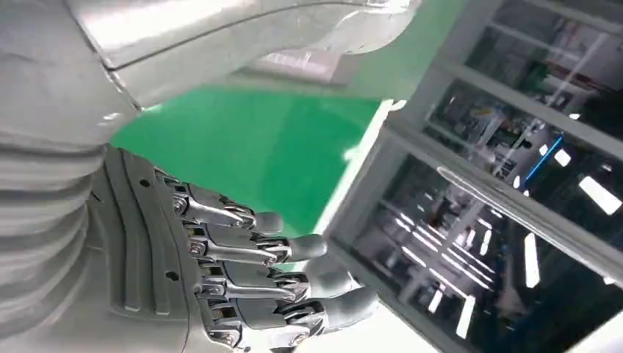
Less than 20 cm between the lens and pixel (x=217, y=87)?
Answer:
no
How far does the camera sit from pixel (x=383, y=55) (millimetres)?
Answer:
~475 mm
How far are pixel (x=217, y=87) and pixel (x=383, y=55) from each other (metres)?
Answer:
~0.284 m
